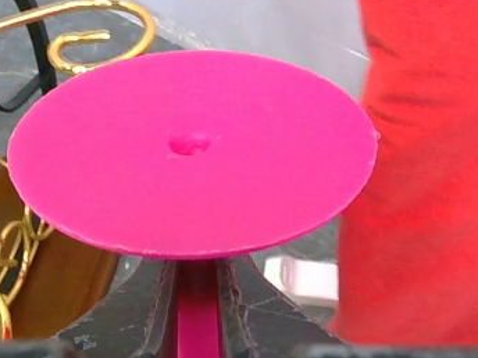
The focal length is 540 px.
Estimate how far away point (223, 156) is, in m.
0.11
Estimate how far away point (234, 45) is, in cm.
53.5
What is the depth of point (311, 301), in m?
0.41
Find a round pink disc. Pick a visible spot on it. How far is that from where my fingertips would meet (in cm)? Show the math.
Where the fingertips would meet: at (198, 246), depth ≈ 14.9 cm
Round pink disc: at (179, 154), depth ≈ 11.0 cm
Forward = object depth − fingertip depth = 11.0 − 14.9 = -3.9 cm
Right of the fingertips ≈ -0.3 cm
Down from the fingertips ≈ -2.3 cm
Total distance = √(forward² + right² + down²) = √((-3.9)² + (-0.3)² + (-2.3)²) = 4.5 cm
